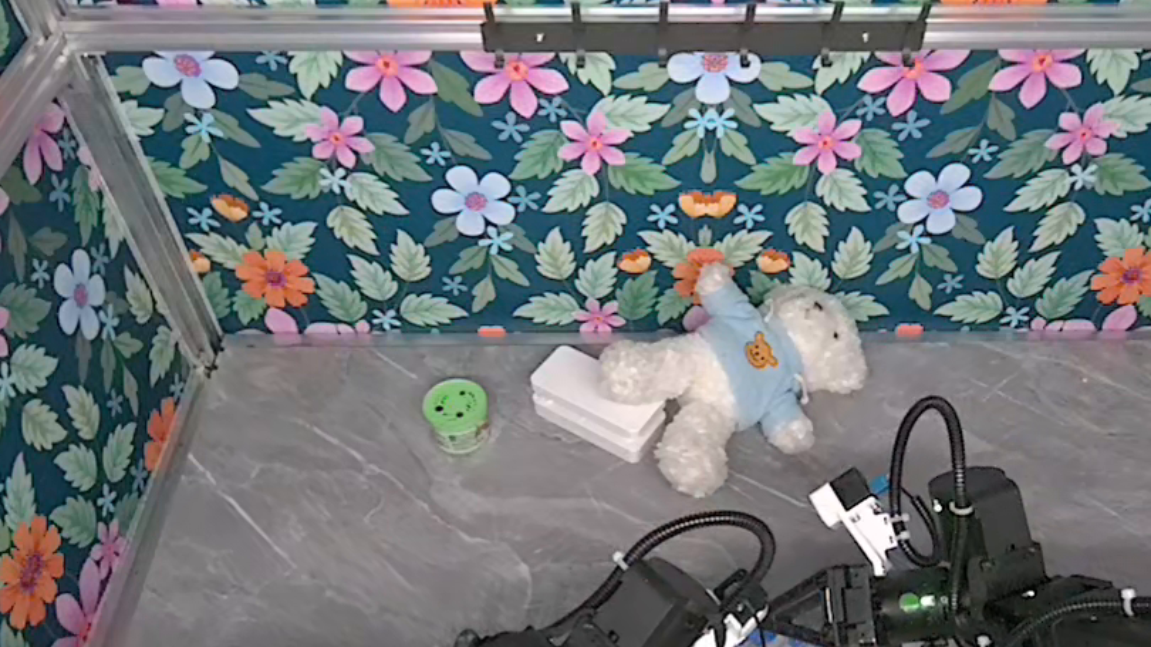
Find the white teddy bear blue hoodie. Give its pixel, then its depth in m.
(741, 364), 1.093 m
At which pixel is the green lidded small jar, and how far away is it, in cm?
(456, 408), 110.5 cm
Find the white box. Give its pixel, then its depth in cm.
(571, 393), 111.7 cm
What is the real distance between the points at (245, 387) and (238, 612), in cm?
30.5
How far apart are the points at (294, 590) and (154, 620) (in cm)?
13.2
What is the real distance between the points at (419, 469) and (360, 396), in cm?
14.1
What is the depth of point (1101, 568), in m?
1.046
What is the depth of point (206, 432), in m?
1.154
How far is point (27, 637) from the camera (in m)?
0.947
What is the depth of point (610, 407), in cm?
108.3
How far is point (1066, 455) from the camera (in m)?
1.129
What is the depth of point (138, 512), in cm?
113.8
